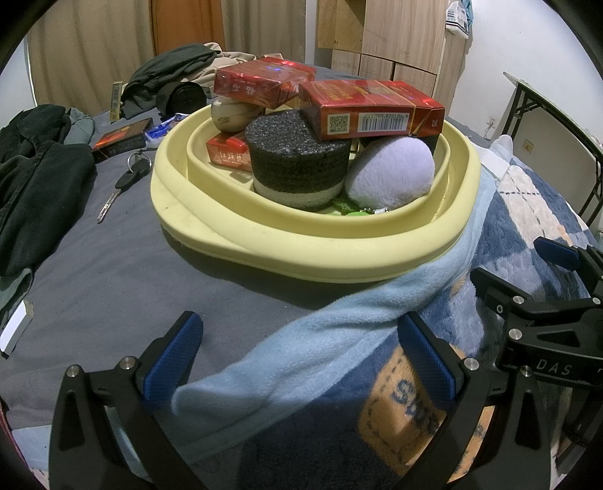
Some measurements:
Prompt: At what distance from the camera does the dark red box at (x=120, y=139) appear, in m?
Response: 0.189 m from the camera.

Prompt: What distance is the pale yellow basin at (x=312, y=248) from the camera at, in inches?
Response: It's roughly 3.6 in from the lens.

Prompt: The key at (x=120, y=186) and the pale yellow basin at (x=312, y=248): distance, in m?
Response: ~0.188 m

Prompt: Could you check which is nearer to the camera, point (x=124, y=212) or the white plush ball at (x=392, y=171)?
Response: The white plush ball at (x=392, y=171).

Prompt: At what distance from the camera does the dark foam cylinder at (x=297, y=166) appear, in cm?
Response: Somewhere near 10.8 cm.

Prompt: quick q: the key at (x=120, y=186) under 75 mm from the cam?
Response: nope

